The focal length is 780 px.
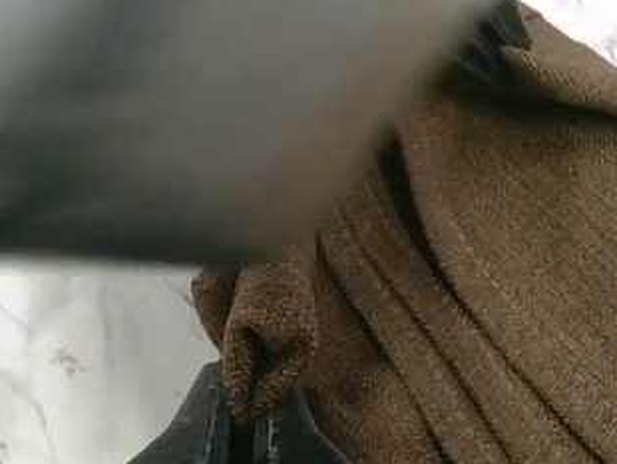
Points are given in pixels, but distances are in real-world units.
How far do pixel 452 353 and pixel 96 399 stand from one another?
0.085 m

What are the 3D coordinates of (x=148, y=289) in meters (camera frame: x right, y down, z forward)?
(-0.041, 0.015, 0.199)

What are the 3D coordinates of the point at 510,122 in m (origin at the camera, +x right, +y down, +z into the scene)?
(0.048, -0.026, 0.188)

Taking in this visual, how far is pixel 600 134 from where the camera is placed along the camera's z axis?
0.179m

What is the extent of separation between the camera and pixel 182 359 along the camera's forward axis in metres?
0.187

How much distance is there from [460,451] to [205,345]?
0.068m

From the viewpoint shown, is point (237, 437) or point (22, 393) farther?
point (22, 393)

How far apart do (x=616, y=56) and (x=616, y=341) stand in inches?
3.70

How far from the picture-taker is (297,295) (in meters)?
0.122

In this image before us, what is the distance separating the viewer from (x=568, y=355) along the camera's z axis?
160mm

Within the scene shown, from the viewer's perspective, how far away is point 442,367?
162 mm

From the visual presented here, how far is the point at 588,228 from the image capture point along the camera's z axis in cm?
17.2

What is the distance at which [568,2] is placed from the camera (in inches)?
9.09

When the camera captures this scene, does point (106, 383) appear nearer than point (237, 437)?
No

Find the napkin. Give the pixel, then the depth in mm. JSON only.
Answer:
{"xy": [604, 399], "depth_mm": 154}

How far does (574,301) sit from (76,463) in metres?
0.117

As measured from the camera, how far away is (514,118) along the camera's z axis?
0.188 m

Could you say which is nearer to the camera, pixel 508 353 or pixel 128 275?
pixel 508 353
